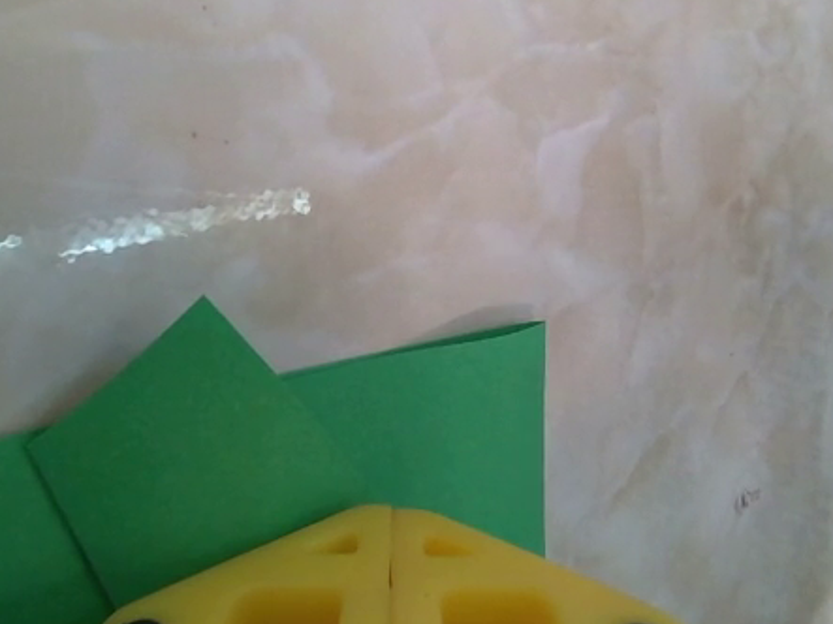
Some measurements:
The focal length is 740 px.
Q1. Determine if the end effector, advanced 3 cm along its pointing direction, would still be short of the green paper at pixel (x=439, y=423). Return a boolean.
A1. False

Q2. Before grasping the green paper at pixel (x=439, y=423), what lateral and vertical alignment move is needed? Report lengths in centimeters. A rough figure will do. Number only. Count right and down as positive.
A2. (1, -1)

